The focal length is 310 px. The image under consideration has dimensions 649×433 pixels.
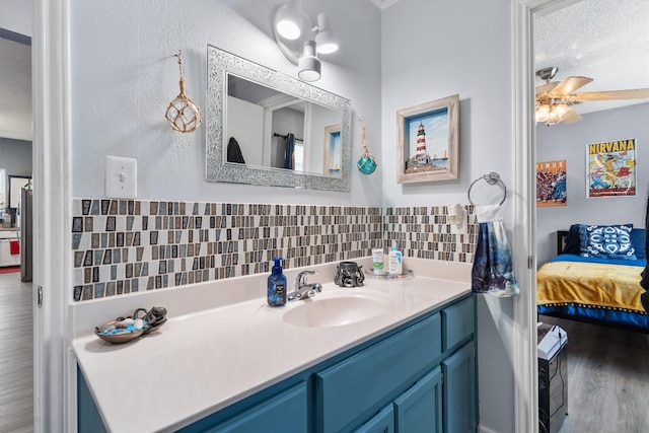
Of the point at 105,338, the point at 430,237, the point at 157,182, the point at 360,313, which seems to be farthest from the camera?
the point at 430,237

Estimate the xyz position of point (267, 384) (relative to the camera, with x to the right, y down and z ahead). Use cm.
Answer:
(-11, 34, 63)

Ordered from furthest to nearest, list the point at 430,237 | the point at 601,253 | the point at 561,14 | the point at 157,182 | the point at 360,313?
1. the point at 601,253
2. the point at 561,14
3. the point at 430,237
4. the point at 360,313
5. the point at 157,182

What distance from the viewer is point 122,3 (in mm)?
958

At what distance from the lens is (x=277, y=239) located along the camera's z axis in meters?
1.34

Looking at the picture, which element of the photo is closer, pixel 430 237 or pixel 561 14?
pixel 430 237

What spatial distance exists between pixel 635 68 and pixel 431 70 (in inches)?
100

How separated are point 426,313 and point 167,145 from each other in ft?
3.52

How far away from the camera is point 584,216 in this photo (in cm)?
416

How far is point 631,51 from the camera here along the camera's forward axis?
2.51 m

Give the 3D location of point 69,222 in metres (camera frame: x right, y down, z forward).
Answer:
(-0.70, 0.02, 0.86)

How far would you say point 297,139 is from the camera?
4.82 feet

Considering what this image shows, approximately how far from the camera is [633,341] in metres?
2.75

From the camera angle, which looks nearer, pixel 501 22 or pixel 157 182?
pixel 157 182

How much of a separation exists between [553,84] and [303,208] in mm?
2301

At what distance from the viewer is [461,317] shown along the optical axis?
1.36 metres

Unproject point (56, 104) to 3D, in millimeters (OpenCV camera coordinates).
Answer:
(-717, -298, 836)

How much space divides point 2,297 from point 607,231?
743 cm

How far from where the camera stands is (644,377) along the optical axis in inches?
84.1

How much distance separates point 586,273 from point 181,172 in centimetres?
335

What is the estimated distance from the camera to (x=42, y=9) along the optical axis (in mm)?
825

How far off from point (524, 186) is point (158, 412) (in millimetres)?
1500
